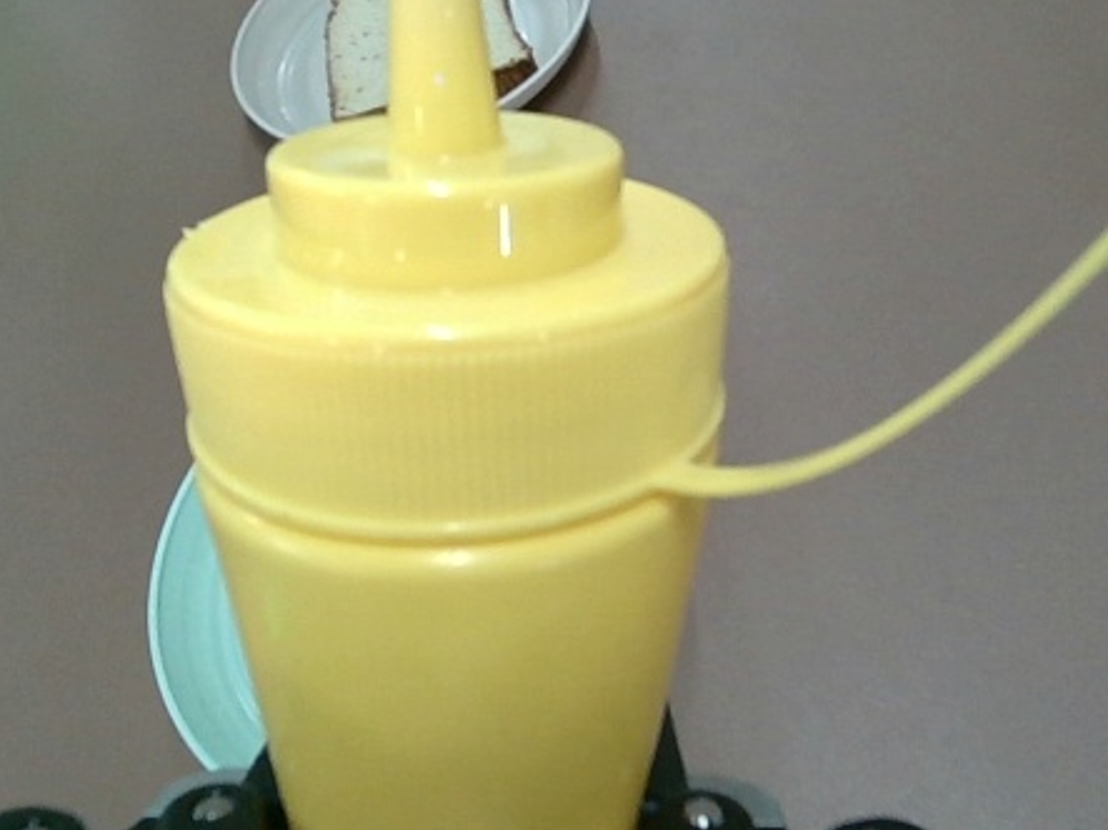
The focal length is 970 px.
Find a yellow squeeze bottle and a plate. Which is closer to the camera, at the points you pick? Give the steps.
Yellow squeeze bottle: at (451, 341), depth ~ 8.0 cm
Plate: at (278, 53), depth ~ 53.4 cm
Depths: 8.0 < 53.4
Closer: yellow squeeze bottle
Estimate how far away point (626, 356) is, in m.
0.08
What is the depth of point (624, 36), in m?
0.50
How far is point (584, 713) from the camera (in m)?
0.10
